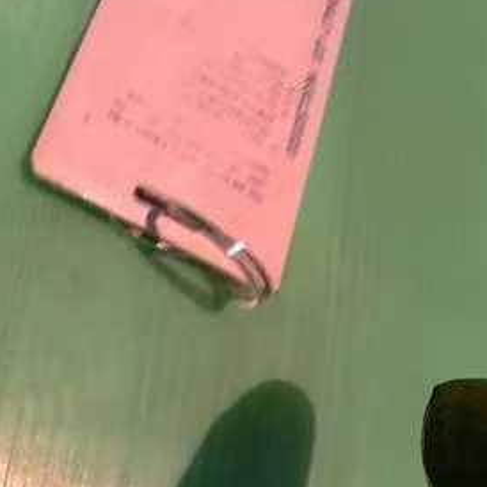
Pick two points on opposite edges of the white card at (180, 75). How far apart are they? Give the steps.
True size ≈ 5.0 cm
Edge pixels: (86, 32), (317, 138)
Size in the image = √((317 − 86)² + (138 − 32)²) = 254 px
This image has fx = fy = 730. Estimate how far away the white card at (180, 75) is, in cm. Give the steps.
Distance from the camera = focal length × true size / size in the image = 730 × 5.0 / 254 = 14.4 cm
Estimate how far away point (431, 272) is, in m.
0.156
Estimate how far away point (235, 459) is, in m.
0.129
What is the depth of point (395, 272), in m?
0.152
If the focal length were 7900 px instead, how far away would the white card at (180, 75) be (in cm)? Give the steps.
Distance from the camera = focal length × true size / size in the image = 7900 × 5.0 / 254 = 155.5 cm
